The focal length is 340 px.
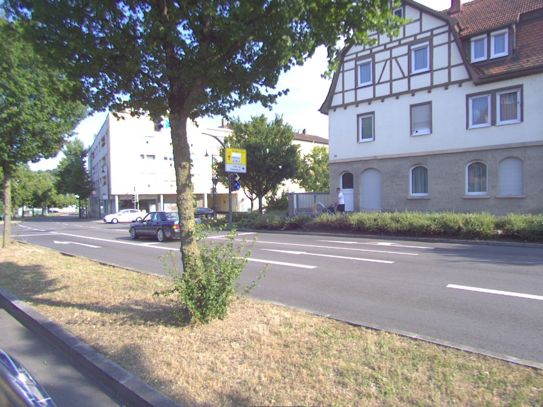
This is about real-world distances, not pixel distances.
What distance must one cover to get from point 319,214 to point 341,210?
4.54 feet

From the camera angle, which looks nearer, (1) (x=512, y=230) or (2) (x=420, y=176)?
(1) (x=512, y=230)

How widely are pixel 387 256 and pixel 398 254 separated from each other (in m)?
0.51

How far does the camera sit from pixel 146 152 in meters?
44.4

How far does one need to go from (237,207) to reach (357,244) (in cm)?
4083

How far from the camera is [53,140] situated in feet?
37.0

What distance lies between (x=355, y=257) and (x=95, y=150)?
6078cm

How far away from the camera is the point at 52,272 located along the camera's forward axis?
296 inches

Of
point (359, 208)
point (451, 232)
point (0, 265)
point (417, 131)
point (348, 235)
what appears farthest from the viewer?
point (359, 208)

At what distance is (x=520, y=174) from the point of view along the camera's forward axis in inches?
551

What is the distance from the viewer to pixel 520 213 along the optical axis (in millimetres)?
13927

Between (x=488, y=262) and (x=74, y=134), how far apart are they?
13.9 metres

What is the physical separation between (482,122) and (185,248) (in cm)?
1408

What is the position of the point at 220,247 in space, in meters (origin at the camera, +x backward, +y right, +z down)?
(-13.24, -1.98, 1.65)

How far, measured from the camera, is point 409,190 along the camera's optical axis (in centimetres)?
1695

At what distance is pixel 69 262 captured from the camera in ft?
29.8

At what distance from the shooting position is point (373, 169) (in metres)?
18.4

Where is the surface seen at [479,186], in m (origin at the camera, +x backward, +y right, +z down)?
(-15.11, 9.54, -0.78)

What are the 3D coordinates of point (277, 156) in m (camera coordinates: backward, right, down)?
(-25.51, 0.46, -3.44)

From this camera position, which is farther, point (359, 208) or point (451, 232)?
point (359, 208)

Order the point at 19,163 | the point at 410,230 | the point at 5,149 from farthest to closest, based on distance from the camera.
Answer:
the point at 410,230
the point at 19,163
the point at 5,149

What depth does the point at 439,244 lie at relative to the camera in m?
12.4

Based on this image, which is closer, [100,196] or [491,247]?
[491,247]
